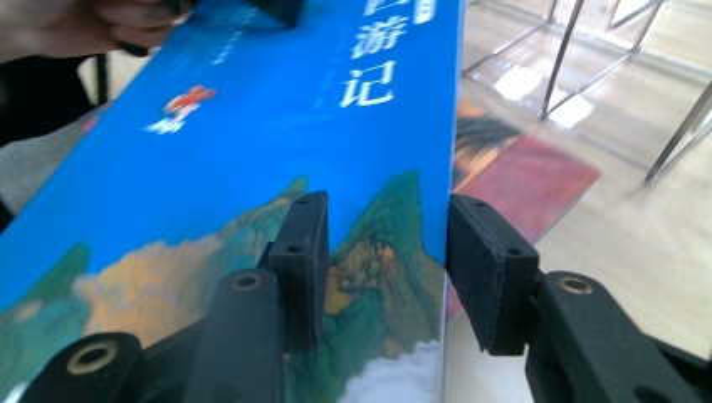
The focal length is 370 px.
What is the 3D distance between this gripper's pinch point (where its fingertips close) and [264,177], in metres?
0.05

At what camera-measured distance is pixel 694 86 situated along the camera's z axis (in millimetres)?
265

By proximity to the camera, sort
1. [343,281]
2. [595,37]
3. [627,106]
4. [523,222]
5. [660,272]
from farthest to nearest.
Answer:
[595,37] → [627,106] → [660,272] → [523,222] → [343,281]

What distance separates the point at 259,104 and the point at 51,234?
9.7cm

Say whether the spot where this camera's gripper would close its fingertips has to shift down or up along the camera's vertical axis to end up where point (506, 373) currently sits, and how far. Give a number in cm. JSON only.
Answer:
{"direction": "down", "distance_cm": 7.5}

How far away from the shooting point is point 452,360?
0.598 feet

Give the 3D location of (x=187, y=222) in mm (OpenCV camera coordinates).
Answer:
(-57, 7, 124)

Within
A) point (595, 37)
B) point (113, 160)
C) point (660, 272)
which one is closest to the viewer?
point (113, 160)

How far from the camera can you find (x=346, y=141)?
13.6 centimetres

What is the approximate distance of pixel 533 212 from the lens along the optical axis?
0.465 feet

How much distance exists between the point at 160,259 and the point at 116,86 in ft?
1.22

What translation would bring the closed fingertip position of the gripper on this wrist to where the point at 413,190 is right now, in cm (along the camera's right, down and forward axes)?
(0.8, -1.2, -0.8)

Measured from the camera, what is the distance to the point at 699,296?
183 mm

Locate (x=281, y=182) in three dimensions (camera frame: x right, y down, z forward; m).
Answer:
(-0.026, -0.007, 0.129)

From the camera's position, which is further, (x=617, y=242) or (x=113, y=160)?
(x=617, y=242)

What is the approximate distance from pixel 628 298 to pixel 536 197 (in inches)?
3.78

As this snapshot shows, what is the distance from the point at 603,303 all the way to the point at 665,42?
351 millimetres

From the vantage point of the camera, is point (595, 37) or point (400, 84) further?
point (595, 37)

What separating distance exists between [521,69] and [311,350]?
12.15 inches

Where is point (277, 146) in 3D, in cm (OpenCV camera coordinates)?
(-3.1, -2.2, 14.6)

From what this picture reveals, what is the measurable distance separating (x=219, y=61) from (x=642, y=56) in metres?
0.32

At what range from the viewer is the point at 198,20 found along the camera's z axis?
22.6cm

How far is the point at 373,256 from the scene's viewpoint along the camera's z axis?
0.09m

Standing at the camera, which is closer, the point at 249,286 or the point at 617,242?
the point at 249,286

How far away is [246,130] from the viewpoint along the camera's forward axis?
0.16 metres

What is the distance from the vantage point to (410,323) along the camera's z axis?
81 millimetres

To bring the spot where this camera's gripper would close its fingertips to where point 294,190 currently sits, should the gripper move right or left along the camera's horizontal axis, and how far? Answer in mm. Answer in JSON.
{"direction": "left", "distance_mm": 29}
